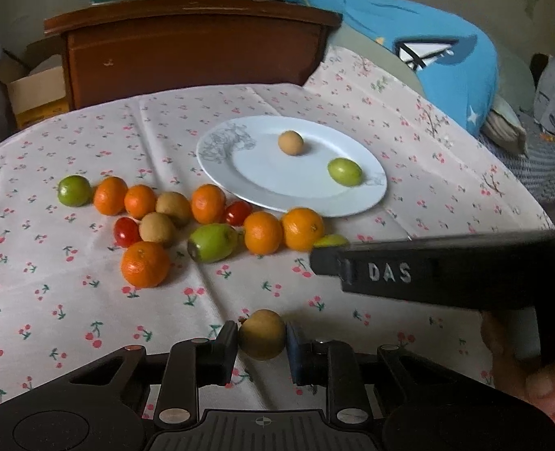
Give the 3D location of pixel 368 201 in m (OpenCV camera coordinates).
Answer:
(0.084, -0.023, 0.273)

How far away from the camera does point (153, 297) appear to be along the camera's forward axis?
0.596ft

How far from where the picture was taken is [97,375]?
0.231 feet

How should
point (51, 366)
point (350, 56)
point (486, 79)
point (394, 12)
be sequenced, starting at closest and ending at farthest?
point (51, 366) < point (486, 79) < point (394, 12) < point (350, 56)

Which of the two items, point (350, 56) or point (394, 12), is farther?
point (350, 56)

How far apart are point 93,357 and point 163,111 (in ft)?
1.120

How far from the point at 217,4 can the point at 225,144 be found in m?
0.247

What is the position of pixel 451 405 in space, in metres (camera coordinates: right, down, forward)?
(0.043, 0.042, 0.055)

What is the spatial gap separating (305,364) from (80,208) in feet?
0.783

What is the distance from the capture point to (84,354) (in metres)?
0.142

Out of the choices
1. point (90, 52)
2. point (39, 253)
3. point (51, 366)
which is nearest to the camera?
point (51, 366)

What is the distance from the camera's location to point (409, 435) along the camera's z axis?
0.047 m

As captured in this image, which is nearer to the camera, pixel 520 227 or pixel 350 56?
pixel 520 227

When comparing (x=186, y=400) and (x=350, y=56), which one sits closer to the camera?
(x=186, y=400)

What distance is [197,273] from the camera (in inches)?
7.88

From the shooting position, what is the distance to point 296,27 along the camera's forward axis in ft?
1.473

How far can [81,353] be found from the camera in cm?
14.2

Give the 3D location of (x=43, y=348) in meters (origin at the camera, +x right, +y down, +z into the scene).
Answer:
(-0.146, 0.073, 0.136)

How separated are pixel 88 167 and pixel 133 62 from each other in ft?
0.687

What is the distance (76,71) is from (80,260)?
0.331m

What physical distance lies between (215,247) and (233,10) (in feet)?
1.269

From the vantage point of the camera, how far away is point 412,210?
302 mm

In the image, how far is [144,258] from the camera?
177 mm
